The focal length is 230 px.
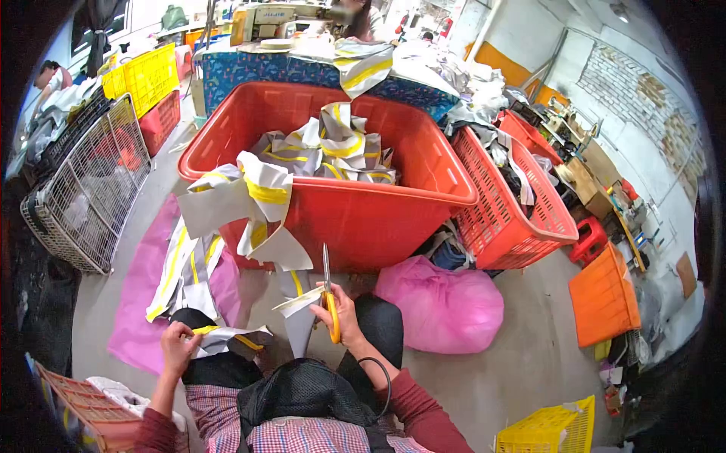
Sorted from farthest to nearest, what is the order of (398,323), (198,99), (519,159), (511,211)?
(519,159) > (198,99) > (511,211) > (398,323)

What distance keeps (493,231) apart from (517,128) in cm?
172.0

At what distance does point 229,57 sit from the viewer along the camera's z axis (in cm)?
62.0

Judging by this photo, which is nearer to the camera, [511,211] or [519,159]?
[511,211]

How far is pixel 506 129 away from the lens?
1827mm

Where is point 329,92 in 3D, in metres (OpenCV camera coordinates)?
(-0.124, -0.585, 0.868)

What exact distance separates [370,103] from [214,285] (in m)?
1.001

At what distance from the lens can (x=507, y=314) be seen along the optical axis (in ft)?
3.750

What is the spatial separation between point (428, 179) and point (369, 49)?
0.602 meters

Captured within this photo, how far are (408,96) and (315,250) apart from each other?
0.739 metres

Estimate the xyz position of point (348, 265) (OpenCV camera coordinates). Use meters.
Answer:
(-0.038, 0.140, 0.888)

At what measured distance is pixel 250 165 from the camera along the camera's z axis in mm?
431

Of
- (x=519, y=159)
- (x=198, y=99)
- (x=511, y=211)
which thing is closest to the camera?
(x=511, y=211)

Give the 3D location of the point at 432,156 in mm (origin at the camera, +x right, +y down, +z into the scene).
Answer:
(291, -283, 850)

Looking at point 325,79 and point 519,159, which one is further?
point 519,159

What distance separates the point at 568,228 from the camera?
69.8cm

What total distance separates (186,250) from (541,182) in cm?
166.8

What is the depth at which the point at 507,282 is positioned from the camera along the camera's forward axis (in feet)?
3.921

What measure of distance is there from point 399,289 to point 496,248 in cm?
41.1

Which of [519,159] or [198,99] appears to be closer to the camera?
[198,99]

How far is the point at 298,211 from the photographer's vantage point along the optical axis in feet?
1.989

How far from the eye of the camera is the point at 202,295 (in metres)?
0.737

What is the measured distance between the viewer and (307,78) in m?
0.783
